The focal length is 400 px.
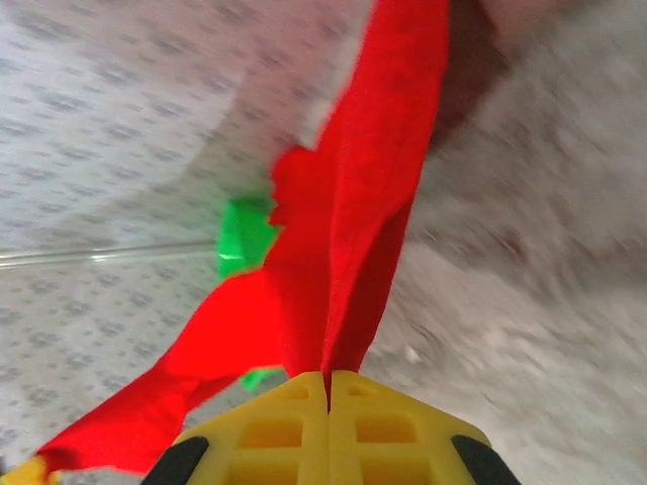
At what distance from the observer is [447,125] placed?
0.388m

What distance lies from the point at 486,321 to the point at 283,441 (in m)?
0.332

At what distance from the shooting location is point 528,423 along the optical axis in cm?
33.0

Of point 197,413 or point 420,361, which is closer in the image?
point 420,361

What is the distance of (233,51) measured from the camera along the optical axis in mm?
503

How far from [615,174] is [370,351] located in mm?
381

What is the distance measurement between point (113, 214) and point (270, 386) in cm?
52.6

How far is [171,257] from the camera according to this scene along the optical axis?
0.993m

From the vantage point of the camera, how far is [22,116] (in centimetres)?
51.9

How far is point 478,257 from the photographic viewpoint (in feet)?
1.201

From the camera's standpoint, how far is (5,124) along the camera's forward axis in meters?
0.525

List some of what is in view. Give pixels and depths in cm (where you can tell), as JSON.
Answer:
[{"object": "red t-shirt", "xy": [364, 222]}, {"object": "basket", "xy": [243, 237], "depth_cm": 79.9}]

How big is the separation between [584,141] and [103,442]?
1.897 feet

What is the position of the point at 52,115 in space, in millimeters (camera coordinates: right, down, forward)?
(-371, -173, 531)

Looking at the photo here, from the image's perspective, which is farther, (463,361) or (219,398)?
(219,398)

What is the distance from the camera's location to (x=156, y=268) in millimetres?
968

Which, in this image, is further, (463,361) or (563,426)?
(463,361)

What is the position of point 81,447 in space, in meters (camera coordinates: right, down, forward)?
(-0.297, 0.249, 0.477)
